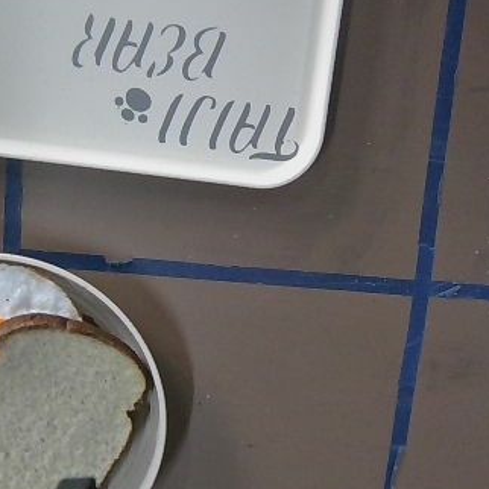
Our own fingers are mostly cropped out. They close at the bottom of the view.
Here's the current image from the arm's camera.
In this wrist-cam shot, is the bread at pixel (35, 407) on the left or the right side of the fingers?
left

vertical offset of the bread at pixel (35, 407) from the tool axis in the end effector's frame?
down: 0.065 m

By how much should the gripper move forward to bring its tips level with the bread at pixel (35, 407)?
0.229 m

